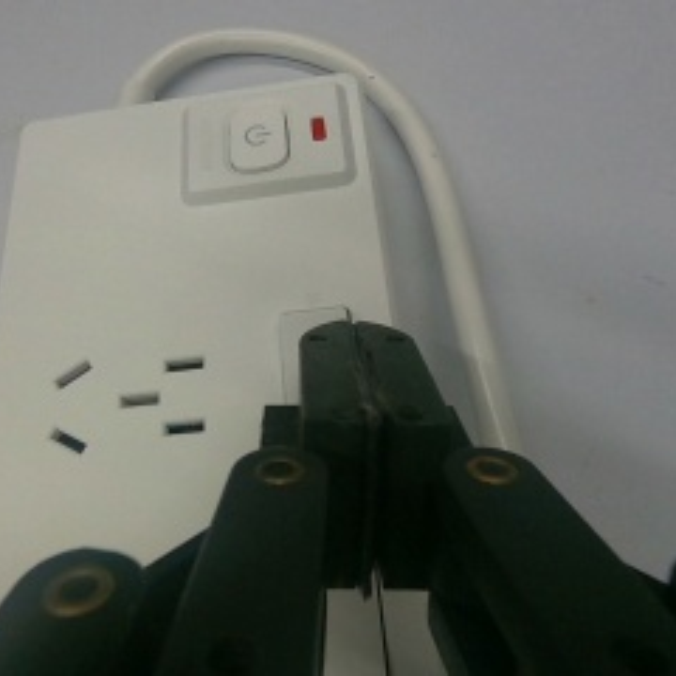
how wide would u say the white switch seen at column 260, row 142 is
=> 0.5 inches
What's the distance from my viewpoint to the white switch seen at column 260, row 142?
=> 5.3 inches
